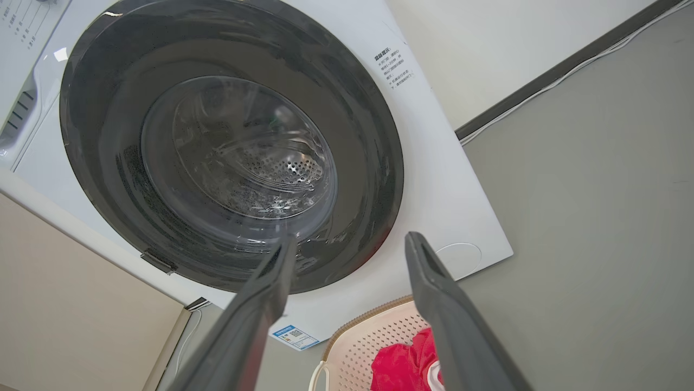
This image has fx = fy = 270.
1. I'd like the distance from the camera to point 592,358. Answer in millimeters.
Around 416 millimeters.
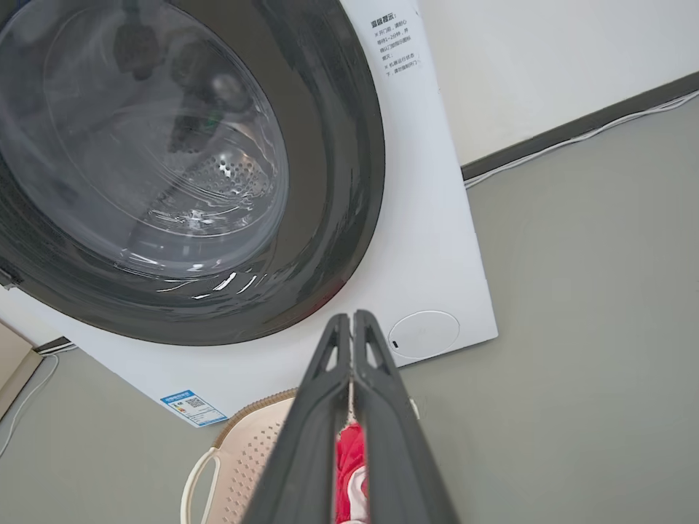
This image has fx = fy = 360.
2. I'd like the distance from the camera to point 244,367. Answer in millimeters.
Around 640 millimeters.
